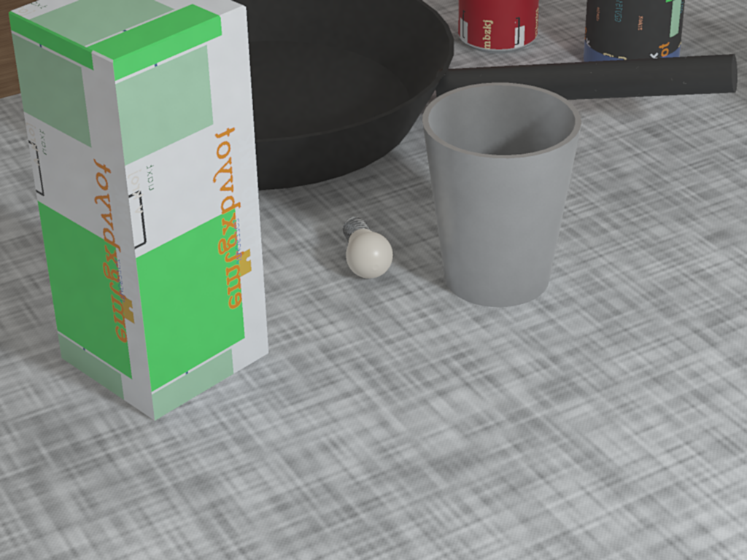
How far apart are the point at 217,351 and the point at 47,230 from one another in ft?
0.32

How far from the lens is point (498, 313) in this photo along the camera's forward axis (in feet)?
2.75

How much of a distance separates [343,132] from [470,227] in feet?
0.43

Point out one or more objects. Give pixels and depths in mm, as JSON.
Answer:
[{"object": "box", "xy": [146, 189], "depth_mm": 707}, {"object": "cup", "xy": [500, 193], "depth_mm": 794}]

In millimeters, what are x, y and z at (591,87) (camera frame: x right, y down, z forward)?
(124, -109, 933)

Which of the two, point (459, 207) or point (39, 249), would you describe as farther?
point (39, 249)

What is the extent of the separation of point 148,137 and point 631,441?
0.847 ft

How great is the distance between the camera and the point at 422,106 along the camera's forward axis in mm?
964

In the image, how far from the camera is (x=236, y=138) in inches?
28.97

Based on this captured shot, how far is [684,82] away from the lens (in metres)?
0.91

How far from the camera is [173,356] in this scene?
2.499 ft

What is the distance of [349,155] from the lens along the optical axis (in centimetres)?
93.8

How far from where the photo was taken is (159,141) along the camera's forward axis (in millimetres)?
702

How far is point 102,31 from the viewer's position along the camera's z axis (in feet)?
2.26

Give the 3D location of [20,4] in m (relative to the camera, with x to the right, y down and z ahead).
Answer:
(-0.720, -0.563, 3.347)

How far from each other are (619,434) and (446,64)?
303mm

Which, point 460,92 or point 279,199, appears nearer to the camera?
point 460,92

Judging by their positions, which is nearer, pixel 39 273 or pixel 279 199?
pixel 39 273
